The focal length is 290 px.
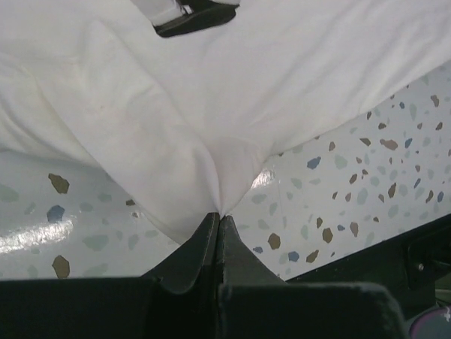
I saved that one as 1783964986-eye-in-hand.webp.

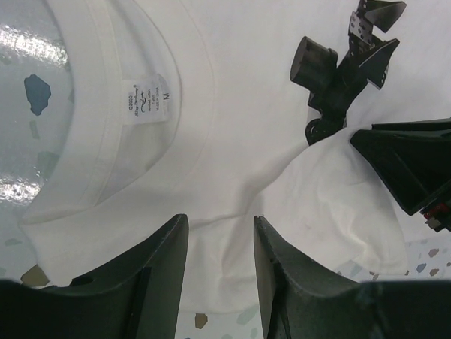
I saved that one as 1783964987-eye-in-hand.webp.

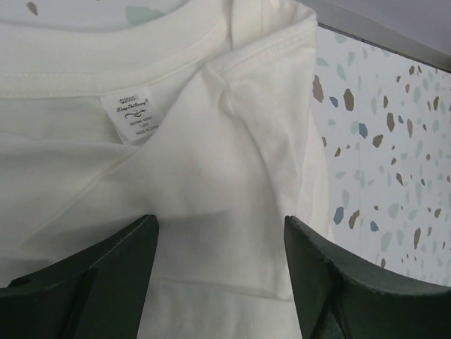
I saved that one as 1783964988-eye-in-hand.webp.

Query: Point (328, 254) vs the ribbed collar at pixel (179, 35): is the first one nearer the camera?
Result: yes
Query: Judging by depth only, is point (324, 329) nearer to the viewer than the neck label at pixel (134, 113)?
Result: yes
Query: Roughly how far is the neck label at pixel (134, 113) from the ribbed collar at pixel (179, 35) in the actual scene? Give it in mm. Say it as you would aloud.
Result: fifty-two millimetres
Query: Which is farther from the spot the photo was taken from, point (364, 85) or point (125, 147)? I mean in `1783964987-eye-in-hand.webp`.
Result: point (364, 85)
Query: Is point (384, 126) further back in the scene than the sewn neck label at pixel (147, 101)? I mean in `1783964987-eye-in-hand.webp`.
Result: yes
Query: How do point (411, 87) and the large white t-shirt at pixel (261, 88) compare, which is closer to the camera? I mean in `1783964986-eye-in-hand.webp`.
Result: the large white t-shirt at pixel (261, 88)
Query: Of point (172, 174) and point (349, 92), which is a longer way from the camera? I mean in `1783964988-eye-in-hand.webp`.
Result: point (349, 92)
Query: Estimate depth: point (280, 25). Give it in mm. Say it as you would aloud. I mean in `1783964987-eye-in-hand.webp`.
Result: two hundred sixteen millimetres
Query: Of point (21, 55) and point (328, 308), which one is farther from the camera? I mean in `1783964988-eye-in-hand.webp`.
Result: point (21, 55)
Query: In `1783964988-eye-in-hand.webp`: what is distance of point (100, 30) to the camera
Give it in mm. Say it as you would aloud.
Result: one hundred forty-two millimetres
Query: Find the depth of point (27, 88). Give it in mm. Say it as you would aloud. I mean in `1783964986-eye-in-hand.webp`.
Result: two hundred nineteen millimetres
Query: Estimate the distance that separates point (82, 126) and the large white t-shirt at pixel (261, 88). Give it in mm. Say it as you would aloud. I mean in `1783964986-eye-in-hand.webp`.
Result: one hundred sixty-two millimetres
